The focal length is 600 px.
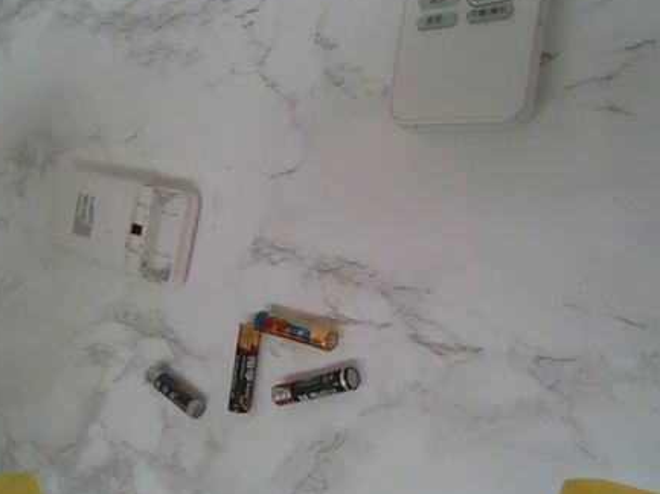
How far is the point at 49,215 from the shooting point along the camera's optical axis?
0.41 metres

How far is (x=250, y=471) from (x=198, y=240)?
4.81 inches

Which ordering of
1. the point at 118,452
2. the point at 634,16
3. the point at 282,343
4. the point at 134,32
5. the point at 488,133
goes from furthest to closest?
the point at 134,32, the point at 118,452, the point at 282,343, the point at 488,133, the point at 634,16

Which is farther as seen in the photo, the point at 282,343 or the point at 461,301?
the point at 282,343

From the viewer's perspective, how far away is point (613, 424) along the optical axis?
0.20m

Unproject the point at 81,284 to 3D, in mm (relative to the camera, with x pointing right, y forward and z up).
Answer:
(-162, 381, -24)

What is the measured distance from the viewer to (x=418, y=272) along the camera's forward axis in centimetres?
24.2

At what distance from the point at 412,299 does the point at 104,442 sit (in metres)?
0.22

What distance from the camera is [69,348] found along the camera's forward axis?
1.254 ft

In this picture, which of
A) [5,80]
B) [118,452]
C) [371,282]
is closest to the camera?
[371,282]

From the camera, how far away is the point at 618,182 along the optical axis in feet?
0.67

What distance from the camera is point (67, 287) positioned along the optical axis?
39.0 centimetres

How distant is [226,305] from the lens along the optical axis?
0.30 meters

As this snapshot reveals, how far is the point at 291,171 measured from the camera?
0.938 feet

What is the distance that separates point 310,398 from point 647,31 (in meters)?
0.18

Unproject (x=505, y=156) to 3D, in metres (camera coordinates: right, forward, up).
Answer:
(0.064, 0.227, 0.033)

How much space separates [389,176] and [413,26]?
0.06 metres

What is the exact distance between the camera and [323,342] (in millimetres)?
254

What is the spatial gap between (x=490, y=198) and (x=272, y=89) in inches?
5.05

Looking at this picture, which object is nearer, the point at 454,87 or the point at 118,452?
the point at 454,87

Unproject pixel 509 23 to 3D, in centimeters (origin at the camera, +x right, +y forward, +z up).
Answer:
(6.2, 21.5, 7.7)

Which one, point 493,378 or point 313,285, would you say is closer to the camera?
point 493,378

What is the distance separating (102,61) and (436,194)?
26.3 cm
